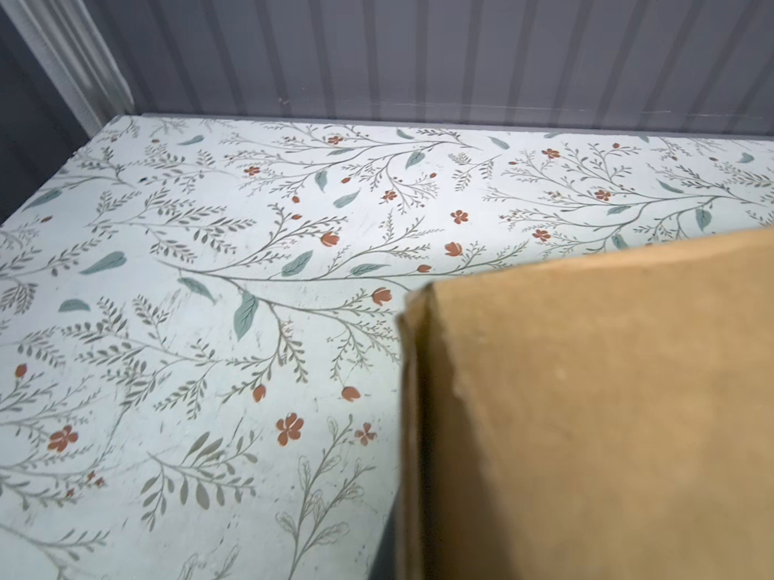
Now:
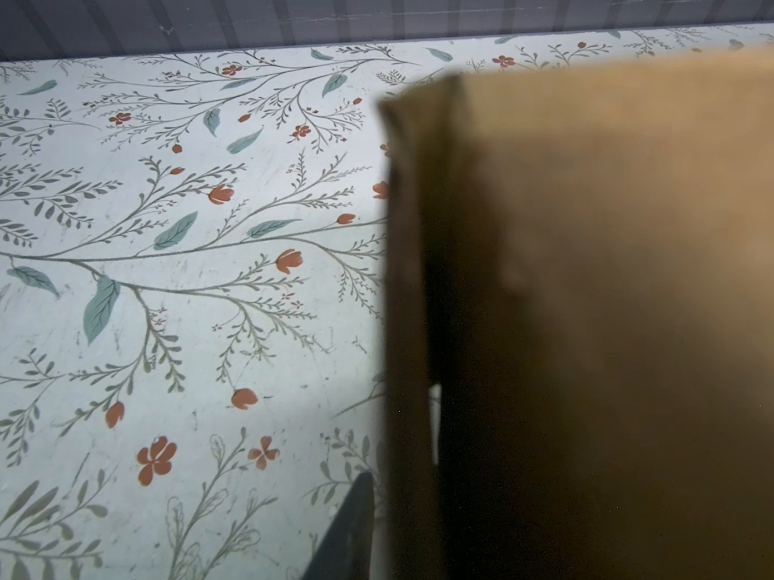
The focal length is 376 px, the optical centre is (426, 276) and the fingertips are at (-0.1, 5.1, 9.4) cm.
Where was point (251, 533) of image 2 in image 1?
[357, 488]
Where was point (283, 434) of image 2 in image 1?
[379, 422]
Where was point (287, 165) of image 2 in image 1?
[379, 221]
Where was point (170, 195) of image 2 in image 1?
[292, 235]
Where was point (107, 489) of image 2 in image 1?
[256, 444]
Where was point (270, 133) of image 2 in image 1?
[366, 194]
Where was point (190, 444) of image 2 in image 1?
[313, 420]
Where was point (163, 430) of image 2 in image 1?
[293, 408]
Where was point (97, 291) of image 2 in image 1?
[242, 302]
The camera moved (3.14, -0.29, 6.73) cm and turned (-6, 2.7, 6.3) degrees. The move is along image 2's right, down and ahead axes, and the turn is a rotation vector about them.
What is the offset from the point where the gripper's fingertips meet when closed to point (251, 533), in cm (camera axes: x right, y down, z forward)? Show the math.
Match in image 1: (357, 488)
Lens distortion: small
Corrected for the turn = (357, 488) rotated by (6, -2.7, -6.3) degrees = (363, 447)
Shift in x = 363 − 251 = 112 px
Pixels from centre = 363 − 426 = -63 px
Depth = (focal length × move right − pixels from centre × move ahead) / shift = (376 × 3.14 − (-63) × 6.73) / 112 = (1180.64 − (-423.99)) / 112 = 1604.63 / 112 = 14.3 cm
Right of the camera ≈ -6.7 cm
Down from the camera ≈ 9.2 cm
From the fingertips = (right, down, depth) − fingertips = (-6.7, 9.2, 14.3) − (-0.1, 5.1, 9.4) = (-6.6, 4.1, 4.9) cm
Between the fingers? no
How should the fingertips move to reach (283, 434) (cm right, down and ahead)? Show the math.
Match in image 1: (379, 422)
Lens distortion: small
Corrected for the turn = (379, 422) rotated by (6, -2.7, -6.3) degrees = (377, 384)
Shift in x = 377 − 283 = 94 px
Pixels from centre = 377 − 426 = -49 px
Depth = (focal length × move right − pixels from centre × move ahead) / shift = (376 × 3.14 − (-49) × 6.73) / 94 = (1180.64 − (-329.77)) / 94 = 1510.41 / 94 = 16.1 cm
Right of the camera ≈ -6.1 cm
Down from the camera ≈ 6.3 cm
From the fingertips = (right, down, depth) − fingertips = (-6.1, 6.3, 16.1) − (-0.1, 5.1, 9.4) = (-6.0, 1.2, 6.7) cm
Between the fingers? no
